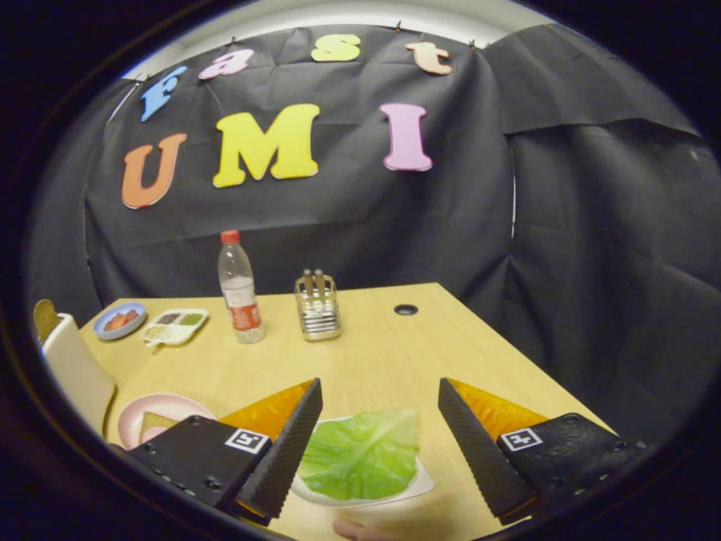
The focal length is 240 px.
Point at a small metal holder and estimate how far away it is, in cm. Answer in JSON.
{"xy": [315, 294], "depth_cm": 39.6}
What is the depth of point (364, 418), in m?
0.236
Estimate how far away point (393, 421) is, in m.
0.236
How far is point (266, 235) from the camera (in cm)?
67.1
